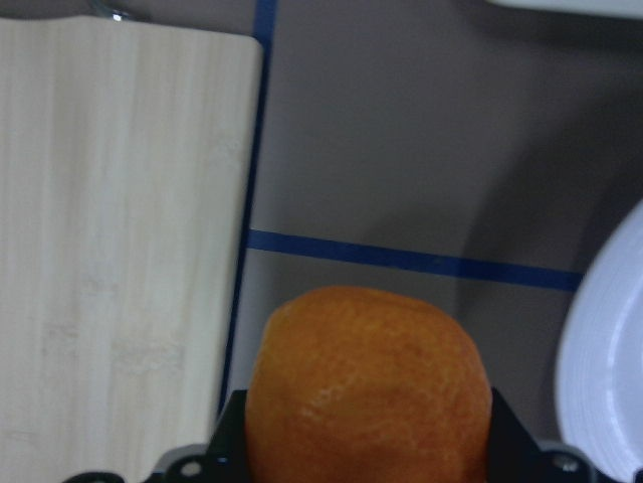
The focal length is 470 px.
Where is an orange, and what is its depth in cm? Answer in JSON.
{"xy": [369, 389], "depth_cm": 11.9}
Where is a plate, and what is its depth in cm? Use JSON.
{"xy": [599, 366], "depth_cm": 20.6}
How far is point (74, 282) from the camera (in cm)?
23.8
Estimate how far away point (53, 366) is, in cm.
24.9
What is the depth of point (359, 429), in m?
0.116
